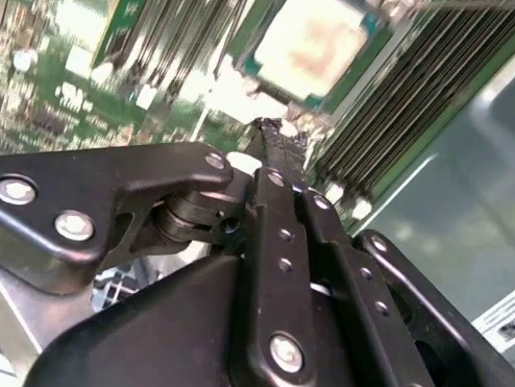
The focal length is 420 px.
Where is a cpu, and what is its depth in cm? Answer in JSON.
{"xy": [317, 33], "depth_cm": 19.4}
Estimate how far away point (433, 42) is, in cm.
20.1
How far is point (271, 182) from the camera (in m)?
0.122
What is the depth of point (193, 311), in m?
0.071
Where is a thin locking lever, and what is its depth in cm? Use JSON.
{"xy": [492, 2], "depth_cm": 19.1}
